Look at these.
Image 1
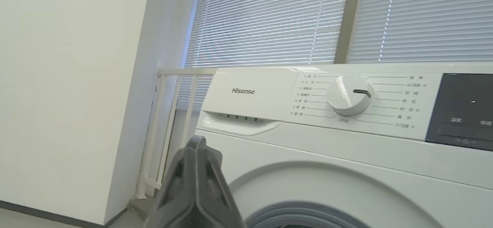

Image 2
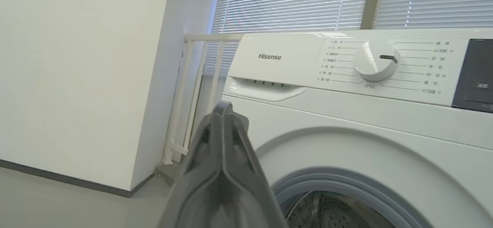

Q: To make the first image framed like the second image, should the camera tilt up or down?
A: Down.
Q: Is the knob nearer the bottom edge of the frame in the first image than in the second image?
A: Yes.
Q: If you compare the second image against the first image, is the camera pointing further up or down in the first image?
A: Up.
